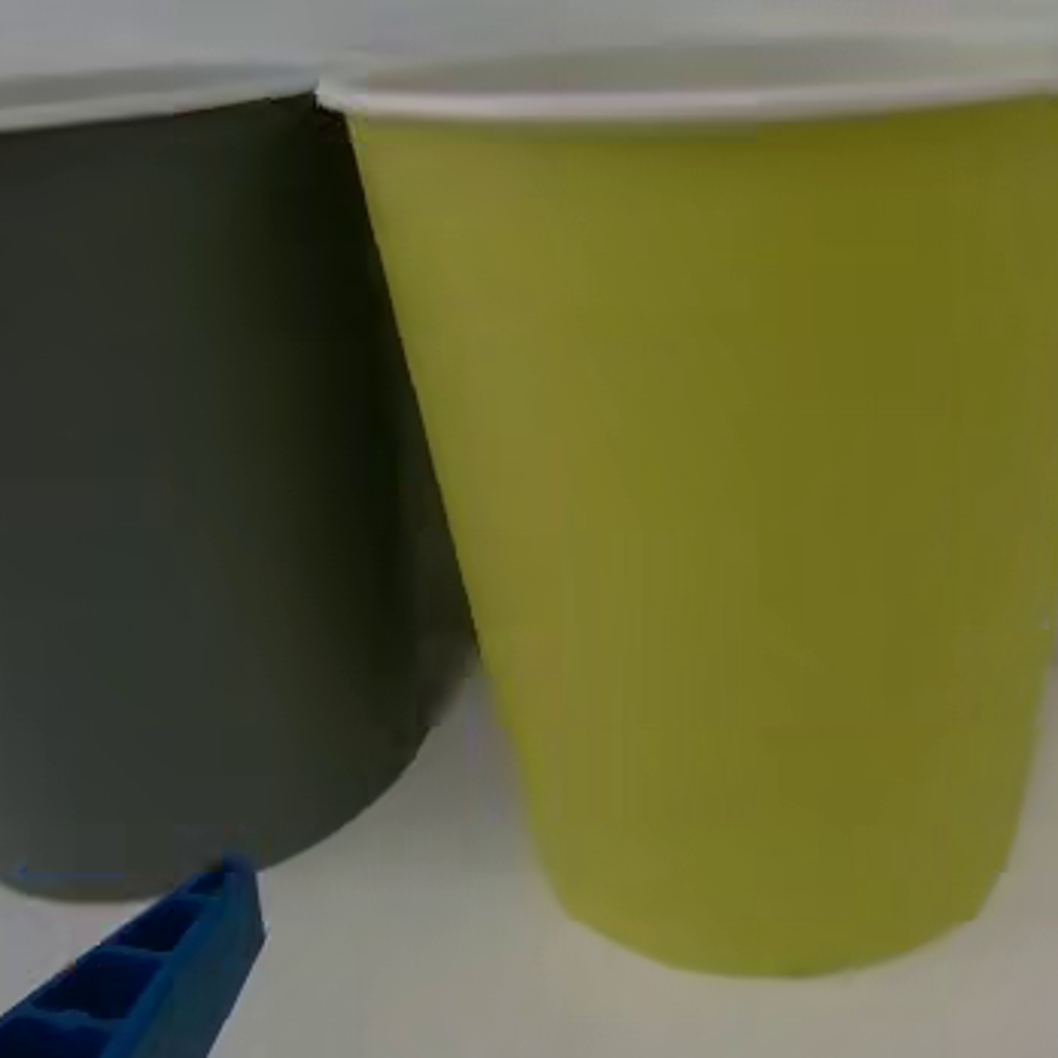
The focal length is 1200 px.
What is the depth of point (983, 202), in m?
0.220
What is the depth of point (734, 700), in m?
0.279
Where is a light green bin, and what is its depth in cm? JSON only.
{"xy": [767, 506], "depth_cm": 25.1}
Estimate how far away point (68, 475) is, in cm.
29.8
